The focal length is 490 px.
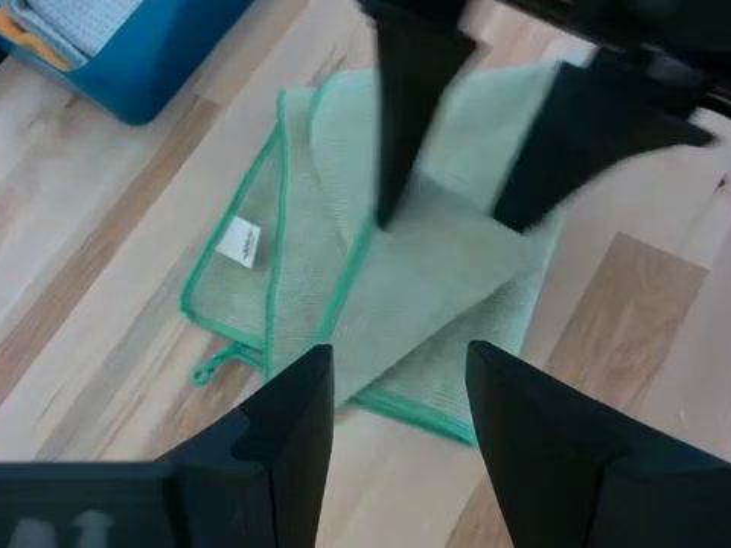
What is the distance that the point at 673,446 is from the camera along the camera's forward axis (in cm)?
6.2

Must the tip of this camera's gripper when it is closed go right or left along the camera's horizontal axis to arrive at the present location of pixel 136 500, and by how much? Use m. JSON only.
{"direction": "left", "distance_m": 0.024}

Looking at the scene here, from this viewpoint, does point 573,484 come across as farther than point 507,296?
No

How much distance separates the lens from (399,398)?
9.83 inches

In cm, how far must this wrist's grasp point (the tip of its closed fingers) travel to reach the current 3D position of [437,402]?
14.6

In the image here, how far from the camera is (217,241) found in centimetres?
31.1

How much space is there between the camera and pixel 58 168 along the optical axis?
1.178 ft

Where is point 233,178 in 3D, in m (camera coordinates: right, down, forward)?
(-0.088, -0.063, 0.325)

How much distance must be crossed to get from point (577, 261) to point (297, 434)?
23.3 cm

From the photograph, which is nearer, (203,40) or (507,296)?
(507,296)

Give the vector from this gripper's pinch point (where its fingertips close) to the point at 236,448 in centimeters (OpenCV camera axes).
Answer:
(-2.3, 0.2, -4.9)

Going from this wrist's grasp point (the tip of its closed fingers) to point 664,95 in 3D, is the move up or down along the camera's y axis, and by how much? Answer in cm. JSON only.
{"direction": "up", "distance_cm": 7.4}

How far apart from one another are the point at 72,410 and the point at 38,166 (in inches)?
7.59

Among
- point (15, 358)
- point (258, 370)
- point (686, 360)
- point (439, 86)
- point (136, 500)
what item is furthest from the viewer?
point (15, 358)

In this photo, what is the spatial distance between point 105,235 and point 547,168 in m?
0.287

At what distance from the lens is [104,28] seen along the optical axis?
34.9 cm

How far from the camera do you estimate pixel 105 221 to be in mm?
333

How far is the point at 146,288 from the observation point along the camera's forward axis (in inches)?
12.15

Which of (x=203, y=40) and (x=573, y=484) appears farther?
(x=203, y=40)

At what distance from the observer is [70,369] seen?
29.9 cm

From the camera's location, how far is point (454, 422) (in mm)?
242

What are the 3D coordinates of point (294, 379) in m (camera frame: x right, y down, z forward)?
(-0.012, 0.018, 0.085)

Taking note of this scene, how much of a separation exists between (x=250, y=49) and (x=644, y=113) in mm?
298

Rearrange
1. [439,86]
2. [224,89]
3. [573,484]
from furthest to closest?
[224,89], [439,86], [573,484]

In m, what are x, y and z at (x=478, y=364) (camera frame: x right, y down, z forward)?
(0.022, 0.018, 0.098)

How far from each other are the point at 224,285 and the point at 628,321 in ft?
0.735

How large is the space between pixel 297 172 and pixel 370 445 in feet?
0.535
